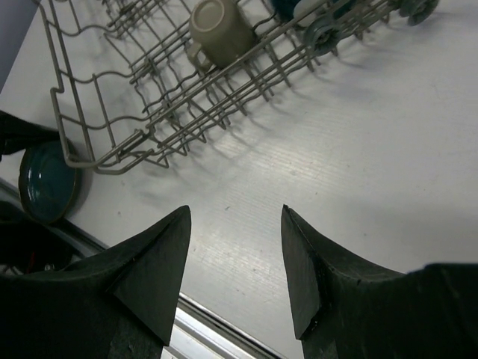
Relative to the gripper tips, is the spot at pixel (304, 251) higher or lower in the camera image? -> The spot at pixel (304, 251) is lower in the camera image.
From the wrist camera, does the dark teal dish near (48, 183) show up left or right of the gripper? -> The dark teal dish near (48, 183)? left.
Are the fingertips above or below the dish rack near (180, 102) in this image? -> The fingertips appear below the dish rack near (180, 102) in the image.
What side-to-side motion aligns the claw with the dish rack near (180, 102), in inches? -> My estimate is 2.4 in to the left.
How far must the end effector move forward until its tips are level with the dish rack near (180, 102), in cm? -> Approximately 16.5 cm.
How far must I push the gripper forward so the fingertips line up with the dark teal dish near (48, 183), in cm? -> 20.0 cm.
